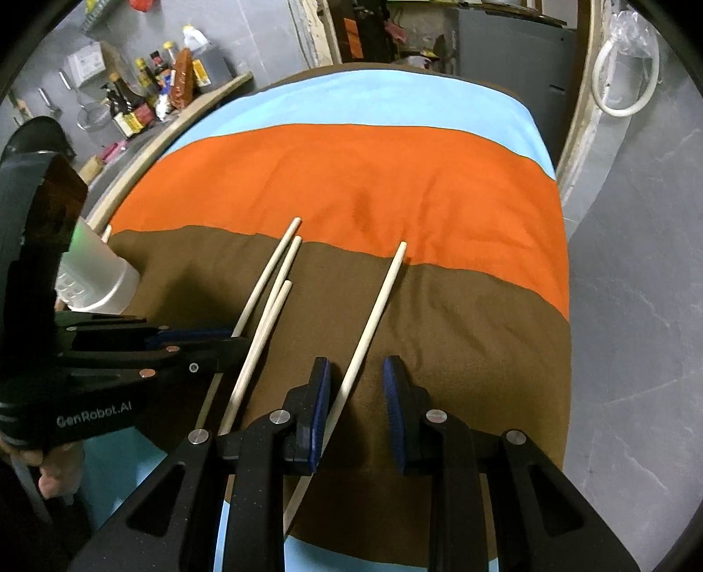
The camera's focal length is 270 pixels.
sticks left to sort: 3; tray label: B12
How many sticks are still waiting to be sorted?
3 sticks
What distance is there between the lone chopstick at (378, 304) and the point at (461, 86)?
32.5 cm
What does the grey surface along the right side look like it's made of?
It looks like marble-style stone or tile.
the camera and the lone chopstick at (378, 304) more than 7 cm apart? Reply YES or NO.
YES
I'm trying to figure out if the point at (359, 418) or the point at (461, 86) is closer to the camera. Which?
the point at (359, 418)
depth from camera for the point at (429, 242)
16.0 cm
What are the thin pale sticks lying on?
on a striped cloth
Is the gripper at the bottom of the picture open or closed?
The gripper is open, with a gap between its two jaws.
